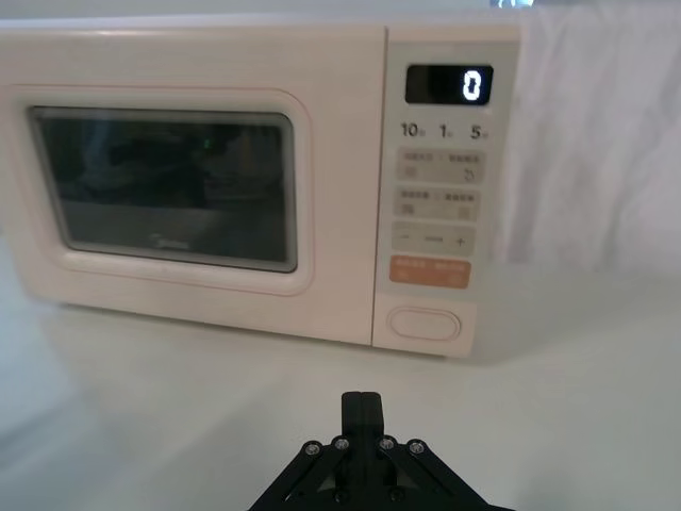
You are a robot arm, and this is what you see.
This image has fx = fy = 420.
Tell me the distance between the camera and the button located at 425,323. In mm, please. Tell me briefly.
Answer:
That's 329 millimetres.
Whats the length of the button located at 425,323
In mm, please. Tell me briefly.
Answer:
57 millimetres.
